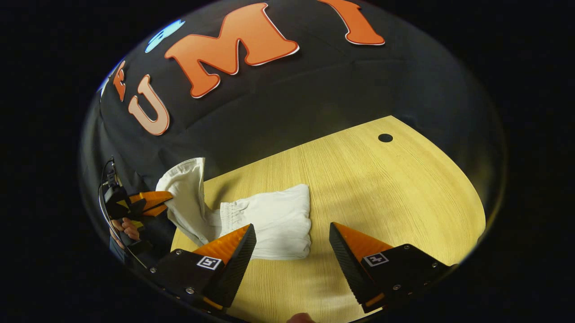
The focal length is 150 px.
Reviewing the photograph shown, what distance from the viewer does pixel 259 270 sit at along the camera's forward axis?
25.1cm

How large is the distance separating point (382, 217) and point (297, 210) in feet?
0.644

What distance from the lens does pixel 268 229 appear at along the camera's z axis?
1.003ft

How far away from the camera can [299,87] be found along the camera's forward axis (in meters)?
0.364

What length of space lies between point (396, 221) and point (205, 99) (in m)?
0.629

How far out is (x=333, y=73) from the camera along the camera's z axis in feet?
1.067

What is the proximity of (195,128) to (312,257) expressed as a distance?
0.586 m

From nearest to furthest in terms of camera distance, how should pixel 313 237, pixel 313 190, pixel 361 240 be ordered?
pixel 361 240 < pixel 313 237 < pixel 313 190

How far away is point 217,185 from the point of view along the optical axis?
623 mm

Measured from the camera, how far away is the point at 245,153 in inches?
22.33

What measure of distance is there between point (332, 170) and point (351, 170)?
5.7 cm

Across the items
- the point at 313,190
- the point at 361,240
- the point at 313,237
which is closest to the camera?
the point at 361,240

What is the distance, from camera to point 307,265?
22.8 cm

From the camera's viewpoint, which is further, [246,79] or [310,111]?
[310,111]

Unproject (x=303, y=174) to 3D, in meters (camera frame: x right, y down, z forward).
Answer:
(0.048, 0.034, 0.441)

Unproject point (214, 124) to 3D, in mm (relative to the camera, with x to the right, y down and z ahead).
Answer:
(-259, -164, 440)

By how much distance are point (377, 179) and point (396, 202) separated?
0.091 m

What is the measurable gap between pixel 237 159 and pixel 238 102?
281mm

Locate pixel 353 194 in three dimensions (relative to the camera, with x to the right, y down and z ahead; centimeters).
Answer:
(15.8, 8.0, 31.5)

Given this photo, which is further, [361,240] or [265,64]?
[265,64]

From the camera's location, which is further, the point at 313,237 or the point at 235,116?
the point at 235,116

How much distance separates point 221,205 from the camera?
41.7cm

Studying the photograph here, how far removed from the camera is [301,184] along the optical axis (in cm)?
39.2
